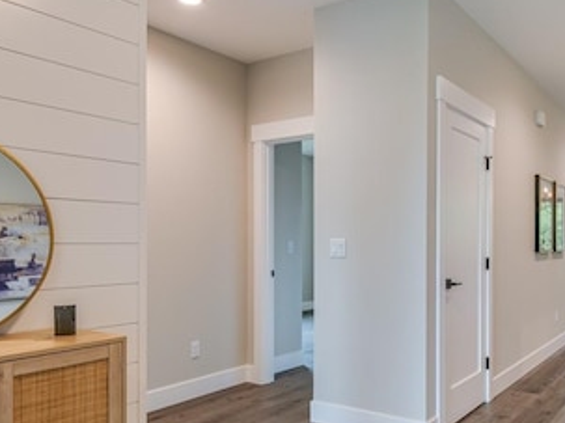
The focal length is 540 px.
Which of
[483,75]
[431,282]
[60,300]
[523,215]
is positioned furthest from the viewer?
[523,215]

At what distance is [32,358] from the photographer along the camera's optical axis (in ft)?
5.67

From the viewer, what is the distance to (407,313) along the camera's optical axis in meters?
3.01

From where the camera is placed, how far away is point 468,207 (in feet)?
11.4

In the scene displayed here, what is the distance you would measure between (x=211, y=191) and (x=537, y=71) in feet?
9.98

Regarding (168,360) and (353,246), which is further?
(168,360)

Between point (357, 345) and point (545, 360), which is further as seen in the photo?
point (545, 360)

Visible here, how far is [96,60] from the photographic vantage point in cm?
222

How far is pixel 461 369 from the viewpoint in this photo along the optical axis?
11.0 ft

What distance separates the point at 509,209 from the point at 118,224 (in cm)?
310

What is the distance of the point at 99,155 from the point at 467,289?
238 cm

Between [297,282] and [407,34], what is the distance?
8.54 feet

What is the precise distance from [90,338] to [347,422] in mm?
1901

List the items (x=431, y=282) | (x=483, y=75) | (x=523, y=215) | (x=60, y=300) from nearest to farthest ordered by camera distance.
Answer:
(x=60, y=300)
(x=431, y=282)
(x=483, y=75)
(x=523, y=215)

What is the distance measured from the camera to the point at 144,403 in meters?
2.33

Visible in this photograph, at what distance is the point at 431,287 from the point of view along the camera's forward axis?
2.96 m

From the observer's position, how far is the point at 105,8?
89.0 inches

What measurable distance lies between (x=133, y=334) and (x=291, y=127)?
2.37 meters

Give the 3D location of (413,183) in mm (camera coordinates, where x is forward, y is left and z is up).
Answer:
(3002, -759, 159)

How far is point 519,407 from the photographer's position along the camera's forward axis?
3.53 metres

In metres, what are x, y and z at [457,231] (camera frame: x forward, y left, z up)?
(3.30, -1.13, -0.13)

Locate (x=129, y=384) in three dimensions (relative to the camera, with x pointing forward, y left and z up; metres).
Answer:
(2.28, 0.59, -0.70)

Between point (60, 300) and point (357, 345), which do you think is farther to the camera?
point (357, 345)
